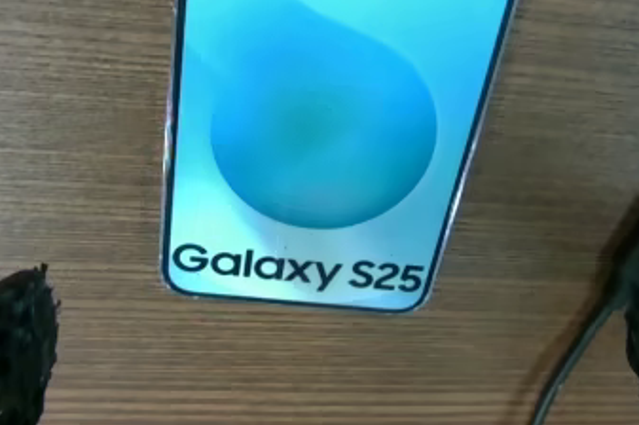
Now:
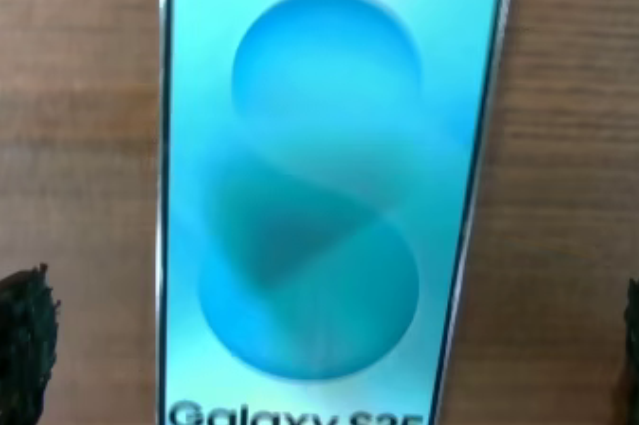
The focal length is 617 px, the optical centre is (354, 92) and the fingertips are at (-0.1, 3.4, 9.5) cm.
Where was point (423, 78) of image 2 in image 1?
out of view
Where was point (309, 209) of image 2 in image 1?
[335, 53]
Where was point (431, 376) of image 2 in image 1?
[436, 230]
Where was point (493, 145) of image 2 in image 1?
out of view
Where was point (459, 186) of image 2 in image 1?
[490, 40]
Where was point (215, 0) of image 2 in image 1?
out of view
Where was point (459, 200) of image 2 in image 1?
[488, 54]
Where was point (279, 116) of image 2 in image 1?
out of view
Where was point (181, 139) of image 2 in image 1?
out of view
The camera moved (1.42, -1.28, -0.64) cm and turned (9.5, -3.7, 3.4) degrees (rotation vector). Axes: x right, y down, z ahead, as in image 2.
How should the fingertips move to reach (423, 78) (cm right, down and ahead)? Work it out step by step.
Match in image 1: out of view, so can't triangulate
Depth by eye ≈ 13.2 cm
Right of the camera = (x - centre x) × depth / focal length = (423 - 354) × 13.2 / 617 = 1.5 cm
Down from the camera = (y - centre y) × depth / focal length = (78 - 92) × 13.2 / 617 = -0.3 cm
Offset = (right, down, depth) - fingertips = (1.5, -0.3, 13.2) - (-0.1, 3.4, 9.5) = (1.6, -3.7, 3.7) cm
Between the fingers? no
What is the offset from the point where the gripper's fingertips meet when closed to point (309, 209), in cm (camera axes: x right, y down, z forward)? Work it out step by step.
Match in image 1: (335, 53)
Lens distortion: small
With the camera's turn undone = (335, 53) rotated by (-9.5, 3.7, -3.4) degrees = (376, 156)
Parallax in x = 376 - 309 = 67 px
Pixels from centre = 376 - 354 = 22 px
Depth = (focal length × move right - pixels from centre × move ahead) / parallax = (617 × 1.42 - 22 × (-0.64)) / 67 = (876.14 - (-14.08)) / 67 = 890.22 / 67 = 13.3 cm
Right of the camera = (x - centre x) × depth / focal length = (309 - 354) × 13.3 / 617 = -1.0 cm
Down from the camera = (y - centre y) × depth / focal length = (209 - 92) × 13.3 / 617 = 2.5 cm
Offset = (right, down, depth) - fingertips = (-1.0, 2.5, 13.3) - (-0.1, 3.4, 9.5) = (-0.9, -0.9, 3.8) cm
Between the fingers? no
